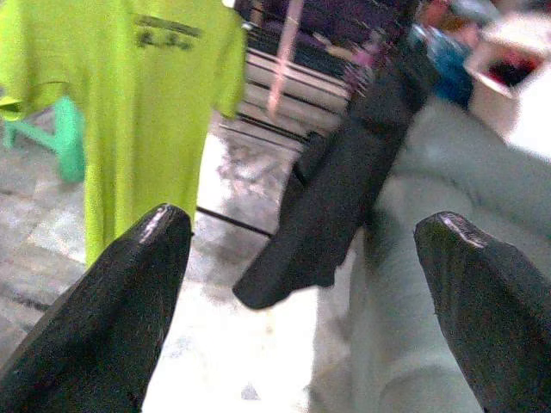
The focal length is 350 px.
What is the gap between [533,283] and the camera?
64 millimetres

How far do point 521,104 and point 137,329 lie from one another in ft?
3.79

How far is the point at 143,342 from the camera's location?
7.3 centimetres

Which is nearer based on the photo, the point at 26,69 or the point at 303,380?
the point at 26,69

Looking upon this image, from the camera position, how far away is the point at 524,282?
6.5cm

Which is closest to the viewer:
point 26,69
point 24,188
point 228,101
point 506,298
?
point 506,298

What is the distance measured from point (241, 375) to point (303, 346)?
0.19 m

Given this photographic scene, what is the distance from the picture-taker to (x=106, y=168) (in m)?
0.60

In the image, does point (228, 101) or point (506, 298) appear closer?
point (506, 298)

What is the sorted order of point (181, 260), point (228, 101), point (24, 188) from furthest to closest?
1. point (24, 188)
2. point (228, 101)
3. point (181, 260)

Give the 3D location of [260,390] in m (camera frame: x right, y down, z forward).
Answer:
(-0.037, 0.453, 0.838)

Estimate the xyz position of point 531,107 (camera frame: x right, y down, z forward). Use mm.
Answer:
(693, -257, 939)

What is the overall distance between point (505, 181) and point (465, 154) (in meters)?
0.14

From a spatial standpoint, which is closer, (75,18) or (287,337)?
(75,18)

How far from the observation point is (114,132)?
1.871 ft

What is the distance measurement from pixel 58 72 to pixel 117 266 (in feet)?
1.69

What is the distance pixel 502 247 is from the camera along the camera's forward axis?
0.243 ft

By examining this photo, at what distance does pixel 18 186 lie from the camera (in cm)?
109.9

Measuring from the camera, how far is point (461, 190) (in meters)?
0.95

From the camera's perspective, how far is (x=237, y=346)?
88.9cm

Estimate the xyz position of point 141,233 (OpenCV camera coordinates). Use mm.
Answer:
(-30, 7, 79)

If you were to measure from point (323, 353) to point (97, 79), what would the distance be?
0.84 m

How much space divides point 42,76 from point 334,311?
0.93 metres
